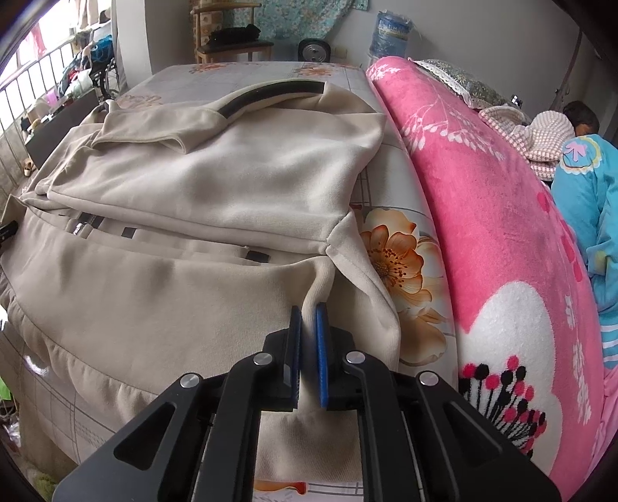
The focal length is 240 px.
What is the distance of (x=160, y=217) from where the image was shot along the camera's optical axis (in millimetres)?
150

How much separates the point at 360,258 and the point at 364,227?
0.145ft

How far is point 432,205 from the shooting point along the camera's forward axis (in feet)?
0.690

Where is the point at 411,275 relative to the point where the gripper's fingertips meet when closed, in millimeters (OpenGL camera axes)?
(66, 24, -12)

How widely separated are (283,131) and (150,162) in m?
0.138

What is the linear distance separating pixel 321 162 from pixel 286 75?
0.366 meters

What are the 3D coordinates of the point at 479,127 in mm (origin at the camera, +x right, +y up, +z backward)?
(323, 240, -306)

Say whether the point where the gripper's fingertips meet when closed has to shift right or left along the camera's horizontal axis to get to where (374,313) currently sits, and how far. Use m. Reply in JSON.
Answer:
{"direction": "right", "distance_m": 0.034}

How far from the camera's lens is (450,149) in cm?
22.8

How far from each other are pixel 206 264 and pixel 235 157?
91 mm

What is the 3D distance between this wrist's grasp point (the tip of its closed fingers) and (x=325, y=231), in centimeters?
5.3

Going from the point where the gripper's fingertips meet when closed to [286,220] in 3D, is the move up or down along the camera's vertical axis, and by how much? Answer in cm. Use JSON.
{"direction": "up", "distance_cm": 5.8}

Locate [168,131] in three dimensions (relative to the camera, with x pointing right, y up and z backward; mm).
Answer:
(-143, 130, -192)

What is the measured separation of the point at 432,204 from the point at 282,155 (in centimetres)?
15.2

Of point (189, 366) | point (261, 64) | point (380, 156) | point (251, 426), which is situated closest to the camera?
point (251, 426)

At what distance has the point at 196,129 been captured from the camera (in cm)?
19.1

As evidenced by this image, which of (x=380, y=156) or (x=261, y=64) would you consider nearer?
(x=380, y=156)

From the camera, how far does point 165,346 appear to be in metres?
0.110

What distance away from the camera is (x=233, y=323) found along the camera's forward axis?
12.2 cm

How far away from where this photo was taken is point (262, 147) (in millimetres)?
193

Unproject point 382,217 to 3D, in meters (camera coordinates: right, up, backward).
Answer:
(0.056, 0.028, -0.168)

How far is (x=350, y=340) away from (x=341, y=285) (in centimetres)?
4.4

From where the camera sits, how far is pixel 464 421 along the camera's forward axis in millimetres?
45

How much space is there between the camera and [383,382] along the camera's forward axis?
6.4 centimetres

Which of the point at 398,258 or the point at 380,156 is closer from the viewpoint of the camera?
the point at 398,258

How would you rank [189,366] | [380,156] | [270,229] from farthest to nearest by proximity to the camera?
1. [380,156]
2. [270,229]
3. [189,366]
